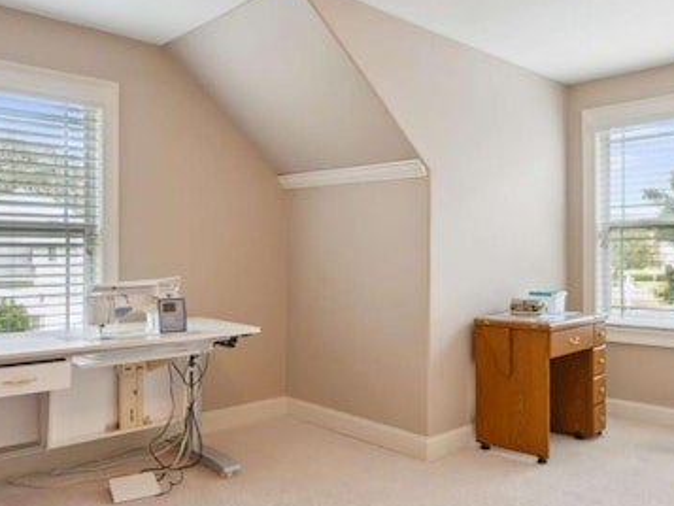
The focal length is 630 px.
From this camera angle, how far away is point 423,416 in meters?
3.45

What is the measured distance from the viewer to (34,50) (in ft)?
10.5

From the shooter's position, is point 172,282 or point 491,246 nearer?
point 172,282

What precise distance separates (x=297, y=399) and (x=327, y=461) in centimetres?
87

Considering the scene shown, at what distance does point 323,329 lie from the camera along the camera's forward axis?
4.06 m

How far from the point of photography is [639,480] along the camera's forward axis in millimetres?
3147

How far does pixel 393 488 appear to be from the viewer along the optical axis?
9.99 feet

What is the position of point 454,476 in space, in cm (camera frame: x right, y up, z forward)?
(59, -112, 319)

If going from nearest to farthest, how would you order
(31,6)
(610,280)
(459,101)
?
(31,6) → (459,101) → (610,280)

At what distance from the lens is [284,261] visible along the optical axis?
4.32m

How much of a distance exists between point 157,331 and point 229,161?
1335 mm

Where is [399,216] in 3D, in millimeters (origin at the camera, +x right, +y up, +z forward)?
(357, 214, 3585)

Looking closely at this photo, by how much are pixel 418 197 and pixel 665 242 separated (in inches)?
72.2

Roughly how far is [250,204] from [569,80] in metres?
2.41

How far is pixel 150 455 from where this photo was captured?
11.5ft

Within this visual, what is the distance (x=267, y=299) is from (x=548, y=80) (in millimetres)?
2490

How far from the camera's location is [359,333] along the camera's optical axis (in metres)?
3.83

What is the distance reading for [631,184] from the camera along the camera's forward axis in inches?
167

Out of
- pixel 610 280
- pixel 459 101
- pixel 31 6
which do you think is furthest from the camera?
pixel 610 280

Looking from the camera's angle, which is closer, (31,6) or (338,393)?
(31,6)

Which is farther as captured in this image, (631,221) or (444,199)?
(631,221)

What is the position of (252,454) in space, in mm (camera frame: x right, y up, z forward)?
(-470, -1107, 3519)

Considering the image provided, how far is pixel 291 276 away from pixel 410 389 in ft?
3.99
